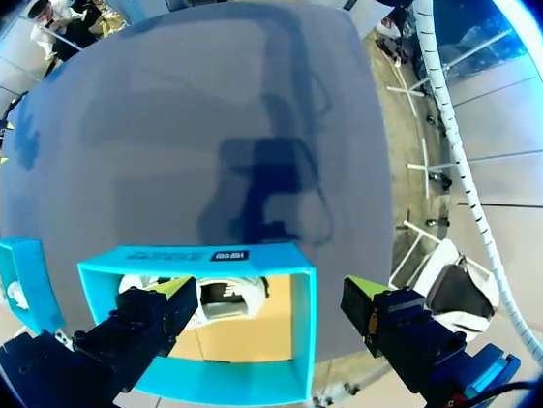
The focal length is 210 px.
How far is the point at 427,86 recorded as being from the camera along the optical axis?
1154 millimetres

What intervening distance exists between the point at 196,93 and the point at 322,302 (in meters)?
0.508

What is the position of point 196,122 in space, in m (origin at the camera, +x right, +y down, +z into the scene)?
(-0.147, -0.158, 0.357)

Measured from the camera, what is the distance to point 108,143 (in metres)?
0.339

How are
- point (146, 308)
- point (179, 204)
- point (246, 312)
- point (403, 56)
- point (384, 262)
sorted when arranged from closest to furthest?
point (146, 308) < point (246, 312) < point (179, 204) < point (384, 262) < point (403, 56)

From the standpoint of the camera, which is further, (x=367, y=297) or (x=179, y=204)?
(x=179, y=204)

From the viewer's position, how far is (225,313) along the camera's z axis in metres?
0.280

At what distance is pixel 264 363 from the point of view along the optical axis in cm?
36.8

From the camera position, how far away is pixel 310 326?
24.4 centimetres

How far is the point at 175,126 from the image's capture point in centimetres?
35.4

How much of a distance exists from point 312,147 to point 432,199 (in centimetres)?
150.7

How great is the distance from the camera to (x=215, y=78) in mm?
358

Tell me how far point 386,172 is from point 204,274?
1.326 ft

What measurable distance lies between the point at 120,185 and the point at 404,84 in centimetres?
190.0

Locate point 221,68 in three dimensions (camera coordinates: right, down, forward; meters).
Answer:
(-0.107, -0.288, 0.358)

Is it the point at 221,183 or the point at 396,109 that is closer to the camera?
the point at 221,183

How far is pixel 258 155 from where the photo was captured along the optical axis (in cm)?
37.0
